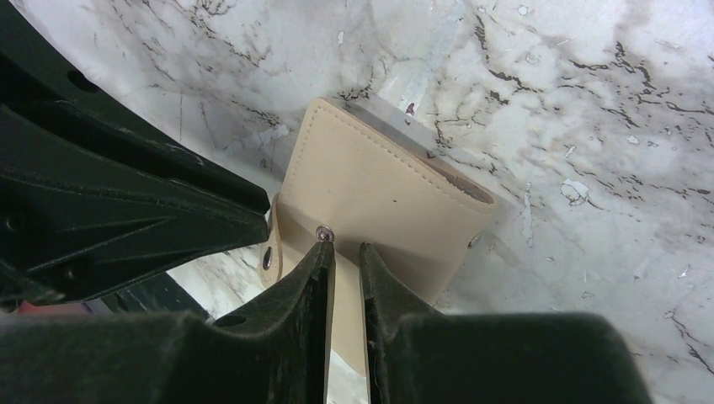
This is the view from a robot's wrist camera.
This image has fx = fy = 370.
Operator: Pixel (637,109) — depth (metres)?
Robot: Pixel (637,109) sits about 0.101 m away.
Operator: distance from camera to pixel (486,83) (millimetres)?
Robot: Roughly 119 mm from the viewpoint.
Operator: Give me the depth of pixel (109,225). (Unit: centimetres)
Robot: Estimated at 12.9 cm.
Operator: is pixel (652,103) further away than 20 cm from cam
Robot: no
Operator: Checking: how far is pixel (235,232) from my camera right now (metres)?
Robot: Its depth is about 0.146 m.
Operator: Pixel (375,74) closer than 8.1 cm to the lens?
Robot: no
